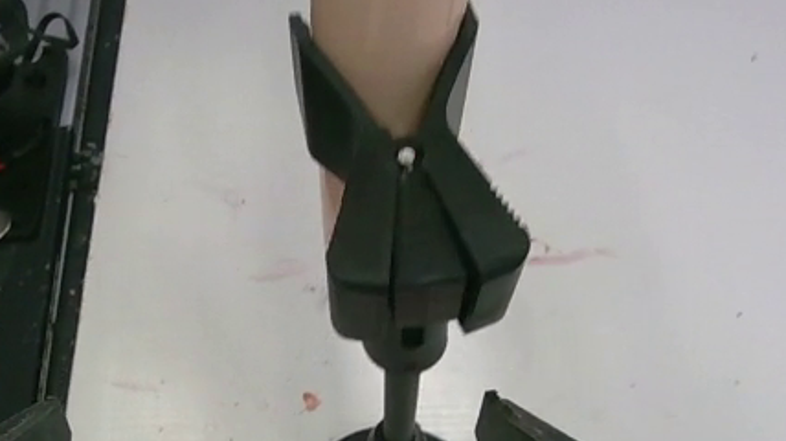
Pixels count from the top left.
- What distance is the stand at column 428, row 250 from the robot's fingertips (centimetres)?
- 4.7 centimeters
